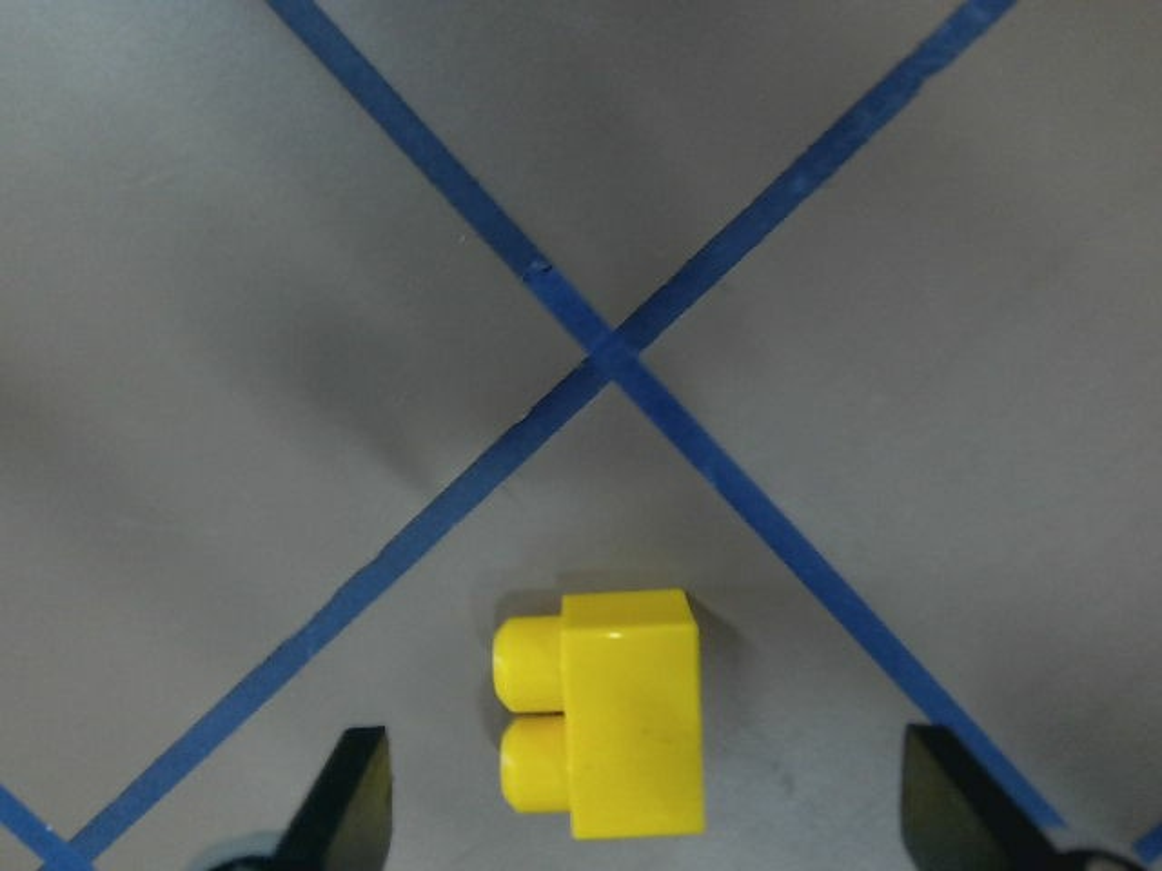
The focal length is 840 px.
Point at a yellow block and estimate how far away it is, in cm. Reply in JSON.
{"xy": [607, 752], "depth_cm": 23.4}
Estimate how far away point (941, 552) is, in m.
0.260
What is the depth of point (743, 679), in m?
0.266
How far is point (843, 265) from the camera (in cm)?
24.6
